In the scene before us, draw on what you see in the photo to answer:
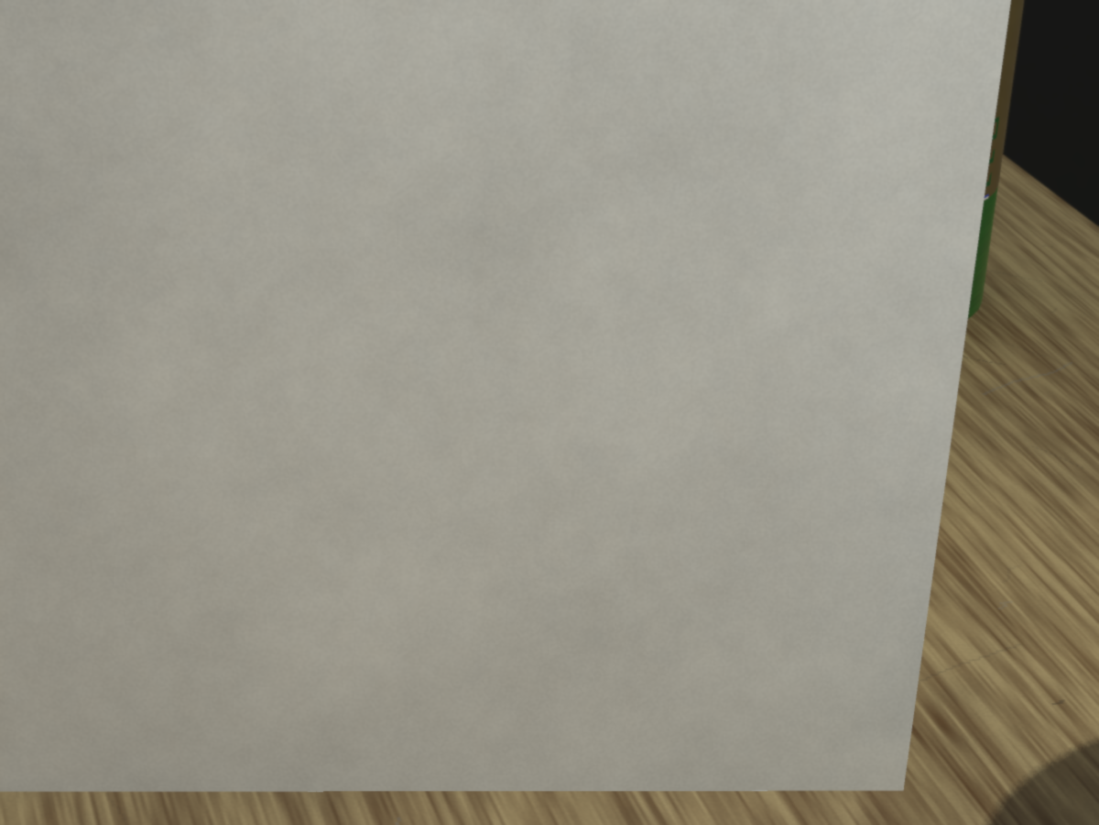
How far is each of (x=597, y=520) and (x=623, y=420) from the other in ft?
0.076

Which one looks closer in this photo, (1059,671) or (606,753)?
(606,753)

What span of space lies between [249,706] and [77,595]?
0.044 metres

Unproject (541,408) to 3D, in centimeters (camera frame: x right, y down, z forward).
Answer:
(-0.2, -0.1, 48.6)

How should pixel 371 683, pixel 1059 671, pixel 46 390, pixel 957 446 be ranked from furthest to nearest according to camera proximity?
pixel 957 446
pixel 1059 671
pixel 371 683
pixel 46 390

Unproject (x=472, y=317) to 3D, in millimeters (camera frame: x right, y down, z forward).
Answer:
(-15, -19, 476)

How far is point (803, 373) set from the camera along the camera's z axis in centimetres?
48.6

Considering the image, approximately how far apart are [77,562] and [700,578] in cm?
12.8

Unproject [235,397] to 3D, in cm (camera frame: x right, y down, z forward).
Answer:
(-6.2, -0.3, 48.0)

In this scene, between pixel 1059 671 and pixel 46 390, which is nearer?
pixel 46 390

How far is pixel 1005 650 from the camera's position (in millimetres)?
589

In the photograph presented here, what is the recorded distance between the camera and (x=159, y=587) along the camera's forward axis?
0.498 metres

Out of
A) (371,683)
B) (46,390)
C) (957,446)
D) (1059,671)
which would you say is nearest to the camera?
(46,390)

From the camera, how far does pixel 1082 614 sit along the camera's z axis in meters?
0.606

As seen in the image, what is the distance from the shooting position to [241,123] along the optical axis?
17.90 inches

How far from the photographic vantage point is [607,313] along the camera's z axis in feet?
1.567

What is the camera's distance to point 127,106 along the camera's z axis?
45.2cm

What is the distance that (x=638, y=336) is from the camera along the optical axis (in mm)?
480

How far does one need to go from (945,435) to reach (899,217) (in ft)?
0.163

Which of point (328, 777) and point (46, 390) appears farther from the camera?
point (328, 777)

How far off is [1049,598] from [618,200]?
20.3 centimetres

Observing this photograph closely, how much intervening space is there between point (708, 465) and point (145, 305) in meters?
0.117

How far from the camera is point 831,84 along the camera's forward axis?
0.459m
